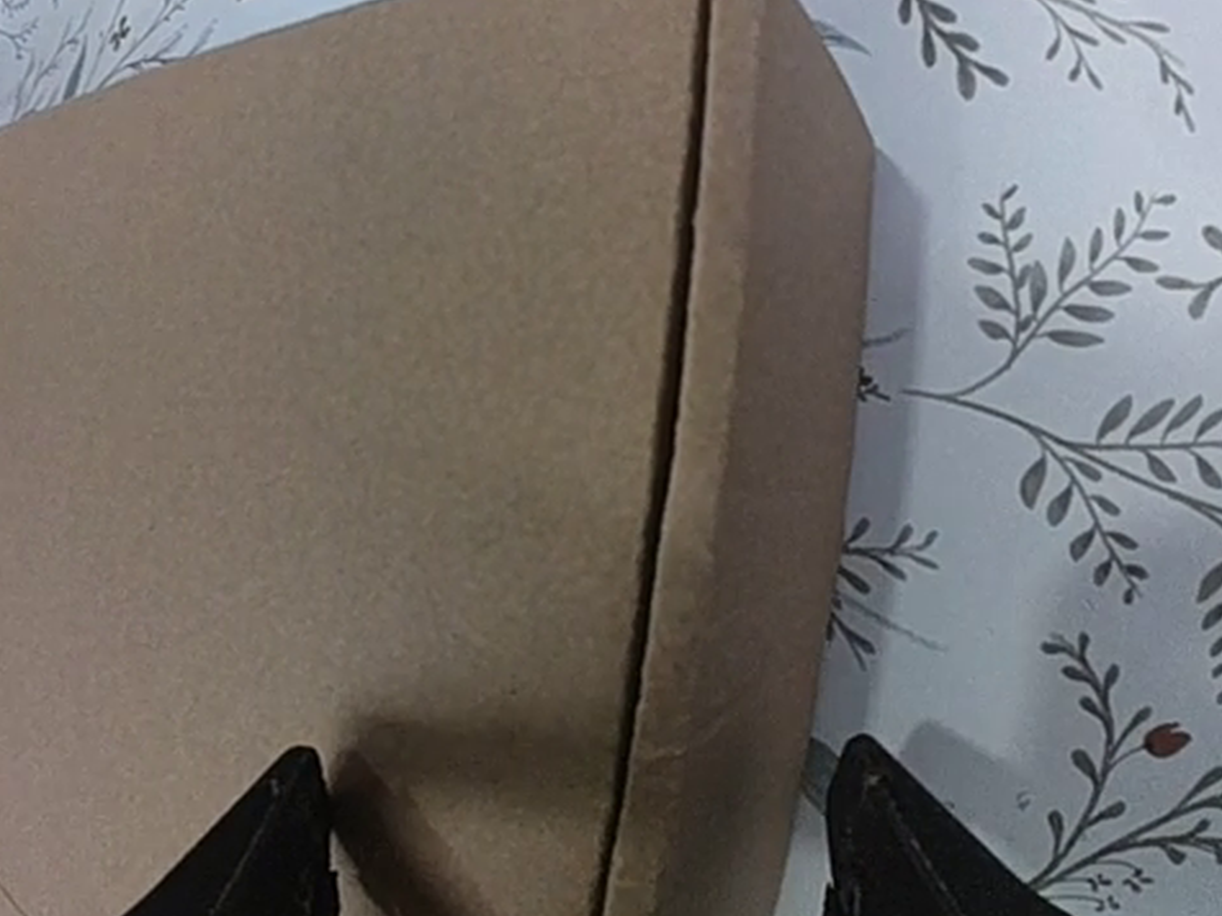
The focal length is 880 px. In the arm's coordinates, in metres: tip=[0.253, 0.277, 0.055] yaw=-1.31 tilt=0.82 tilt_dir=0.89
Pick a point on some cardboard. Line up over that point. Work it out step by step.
Cardboard: pixel (371, 379)
Where the gripper would land: (577, 789)
Error right in the image ~ -0.019 m
Error up in the image ~ 0.049 m
Image right, in the arm's axes = (cos(yaw), sin(yaw)) = (cos(-1.31), sin(-1.31)) = (0.258, -0.966)
Image up, in the arm's axes = (-sin(yaw), cos(yaw)) = (0.966, 0.258)
Move = error right * image right + error up * image up = -0.019 * (0.258, -0.966) + 0.049 * (0.966, 0.258) = (0.042, 0.031) m
Goal = tip + move = (0.253, 0.277) + (0.042, 0.031) = (0.295, 0.308) m
Distance to move = sqrt(0.042**2 + 0.031**2) = 0.052 m
Lined up already (within 0.02 m)? 0.052 >= 0.02, so no
